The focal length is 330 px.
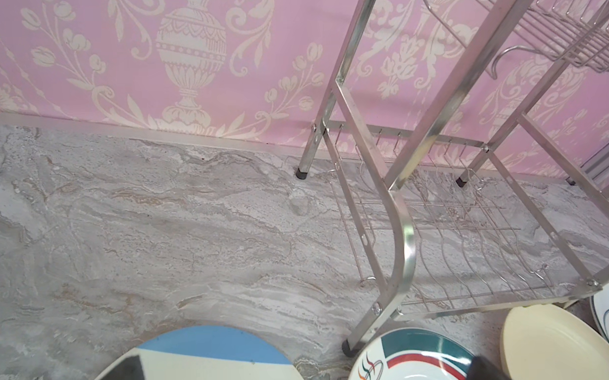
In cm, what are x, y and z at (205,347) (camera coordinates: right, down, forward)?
(-8.6, 12.8, 29.2)

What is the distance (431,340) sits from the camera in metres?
0.350

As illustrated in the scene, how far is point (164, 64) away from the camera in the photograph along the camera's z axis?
16.24 inches

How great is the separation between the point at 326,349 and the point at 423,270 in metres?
0.181

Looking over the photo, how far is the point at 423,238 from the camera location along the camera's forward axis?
0.485 meters

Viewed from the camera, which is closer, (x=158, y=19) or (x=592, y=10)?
(x=158, y=19)

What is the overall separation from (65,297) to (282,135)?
341 mm

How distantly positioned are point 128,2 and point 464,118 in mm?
527

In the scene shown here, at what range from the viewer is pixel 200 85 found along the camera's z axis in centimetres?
44.0

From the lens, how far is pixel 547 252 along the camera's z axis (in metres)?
0.559

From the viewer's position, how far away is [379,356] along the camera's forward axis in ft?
1.075

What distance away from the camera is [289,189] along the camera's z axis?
0.459 metres

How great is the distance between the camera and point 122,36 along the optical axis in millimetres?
380

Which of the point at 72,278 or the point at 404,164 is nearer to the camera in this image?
the point at 404,164

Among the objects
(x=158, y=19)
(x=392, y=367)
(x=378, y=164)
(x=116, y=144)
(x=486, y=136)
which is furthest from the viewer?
(x=486, y=136)

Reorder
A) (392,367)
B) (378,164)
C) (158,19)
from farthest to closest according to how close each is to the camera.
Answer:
(158,19), (392,367), (378,164)

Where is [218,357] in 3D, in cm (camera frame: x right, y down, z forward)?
(-7.5, 13.6, 29.1)

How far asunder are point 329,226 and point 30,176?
0.338 metres

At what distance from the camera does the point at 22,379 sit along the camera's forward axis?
24.5 cm

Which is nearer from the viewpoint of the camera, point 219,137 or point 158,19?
point 158,19

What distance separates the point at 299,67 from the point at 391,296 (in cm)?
30.9

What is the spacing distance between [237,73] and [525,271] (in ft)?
1.650

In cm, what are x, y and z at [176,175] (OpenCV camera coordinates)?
(-15.8, -1.8, 41.1)
